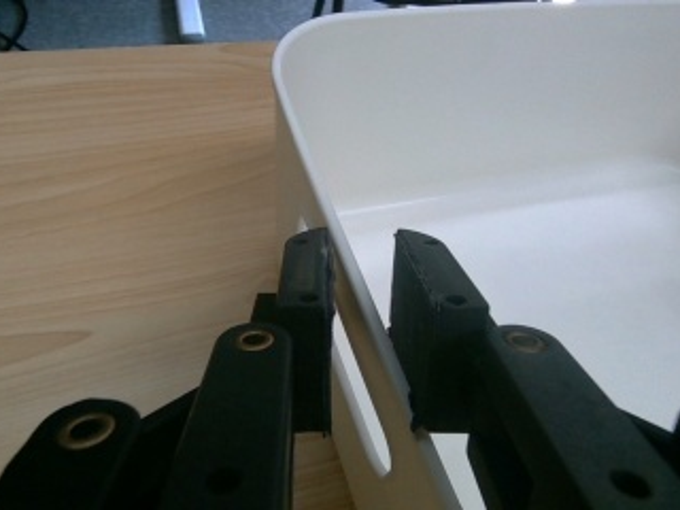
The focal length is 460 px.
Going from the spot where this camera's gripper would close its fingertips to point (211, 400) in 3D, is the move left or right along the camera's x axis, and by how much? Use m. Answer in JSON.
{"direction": "left", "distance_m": 0.021}

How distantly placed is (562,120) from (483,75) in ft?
0.21

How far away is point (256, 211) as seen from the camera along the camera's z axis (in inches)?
8.82

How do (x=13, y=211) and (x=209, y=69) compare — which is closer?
(x=13, y=211)

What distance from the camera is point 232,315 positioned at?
0.622ft

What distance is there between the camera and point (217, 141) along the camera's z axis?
248 mm

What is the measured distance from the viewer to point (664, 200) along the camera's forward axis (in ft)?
0.89

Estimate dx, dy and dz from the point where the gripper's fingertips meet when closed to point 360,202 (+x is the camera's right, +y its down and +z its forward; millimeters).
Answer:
(6, -34, 119)

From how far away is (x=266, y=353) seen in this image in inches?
2.71

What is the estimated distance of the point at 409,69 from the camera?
0.627 ft

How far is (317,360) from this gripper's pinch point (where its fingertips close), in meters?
0.04

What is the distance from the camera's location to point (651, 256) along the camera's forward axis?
0.25 meters

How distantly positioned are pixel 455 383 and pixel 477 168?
188 millimetres

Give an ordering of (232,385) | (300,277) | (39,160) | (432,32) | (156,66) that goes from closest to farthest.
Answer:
(232,385) → (300,277) → (432,32) → (39,160) → (156,66)

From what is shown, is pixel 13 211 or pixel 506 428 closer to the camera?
pixel 506 428

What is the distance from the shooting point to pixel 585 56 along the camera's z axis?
0.22 m

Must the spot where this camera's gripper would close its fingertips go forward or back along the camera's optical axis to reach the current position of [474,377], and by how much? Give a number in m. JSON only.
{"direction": "back", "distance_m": 0.037}

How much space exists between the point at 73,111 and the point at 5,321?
0.13 metres

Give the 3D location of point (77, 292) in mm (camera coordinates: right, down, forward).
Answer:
(-108, 15, 185)

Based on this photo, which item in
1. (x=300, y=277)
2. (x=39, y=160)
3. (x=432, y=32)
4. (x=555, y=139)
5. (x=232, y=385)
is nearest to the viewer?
(x=232, y=385)

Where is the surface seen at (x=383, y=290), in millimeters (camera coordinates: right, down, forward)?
(19, 16, 208)

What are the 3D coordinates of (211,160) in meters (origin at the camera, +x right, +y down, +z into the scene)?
(-0.068, -0.050, 0.239)

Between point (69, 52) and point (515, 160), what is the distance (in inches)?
10.70

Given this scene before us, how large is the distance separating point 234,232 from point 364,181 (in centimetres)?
6.7

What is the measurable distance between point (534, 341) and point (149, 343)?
14.9 centimetres

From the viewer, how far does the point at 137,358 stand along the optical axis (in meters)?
0.17

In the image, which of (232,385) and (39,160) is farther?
(39,160)
